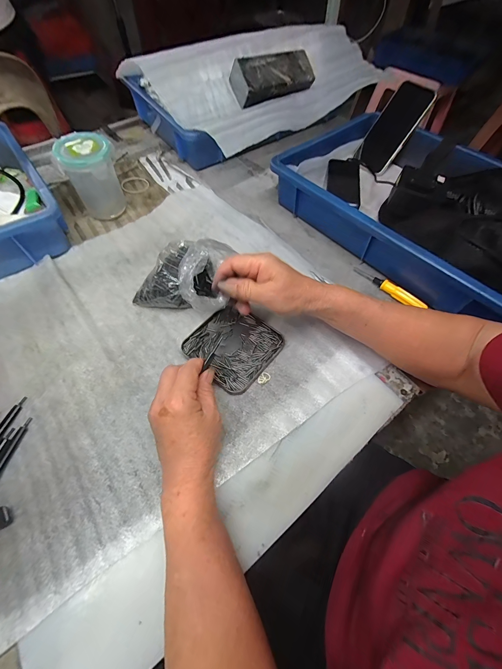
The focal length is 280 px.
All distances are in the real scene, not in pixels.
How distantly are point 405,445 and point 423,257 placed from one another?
778mm

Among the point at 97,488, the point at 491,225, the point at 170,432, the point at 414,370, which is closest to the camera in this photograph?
the point at 170,432

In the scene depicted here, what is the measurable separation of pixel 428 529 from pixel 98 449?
0.319 metres

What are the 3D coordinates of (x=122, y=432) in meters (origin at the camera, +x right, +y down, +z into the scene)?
(-0.140, 0.106, 0.307)

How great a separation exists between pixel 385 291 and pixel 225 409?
287 mm

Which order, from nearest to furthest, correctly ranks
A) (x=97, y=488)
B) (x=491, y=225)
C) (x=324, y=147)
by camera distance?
(x=97, y=488)
(x=491, y=225)
(x=324, y=147)

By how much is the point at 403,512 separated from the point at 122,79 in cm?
87.8

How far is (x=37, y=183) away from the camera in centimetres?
40.4

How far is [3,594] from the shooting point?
238 mm

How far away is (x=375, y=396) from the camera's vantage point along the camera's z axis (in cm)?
32.9

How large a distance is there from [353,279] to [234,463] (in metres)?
0.314

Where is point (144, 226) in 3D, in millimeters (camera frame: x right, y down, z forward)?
(-181, -184, 480)

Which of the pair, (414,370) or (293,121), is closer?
(414,370)

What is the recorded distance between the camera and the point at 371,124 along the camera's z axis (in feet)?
1.869

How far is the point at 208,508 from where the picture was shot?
237mm

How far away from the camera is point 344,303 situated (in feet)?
0.997

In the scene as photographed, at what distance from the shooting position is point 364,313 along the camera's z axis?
30.6cm

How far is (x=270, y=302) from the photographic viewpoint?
29.3 cm

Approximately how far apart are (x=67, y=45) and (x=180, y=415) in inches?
94.41

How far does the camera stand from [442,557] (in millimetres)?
213

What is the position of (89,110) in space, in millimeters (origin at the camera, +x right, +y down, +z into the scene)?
(-1048, -1458, 1837)

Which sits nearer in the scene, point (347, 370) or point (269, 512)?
point (269, 512)

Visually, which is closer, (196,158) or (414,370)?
(414,370)
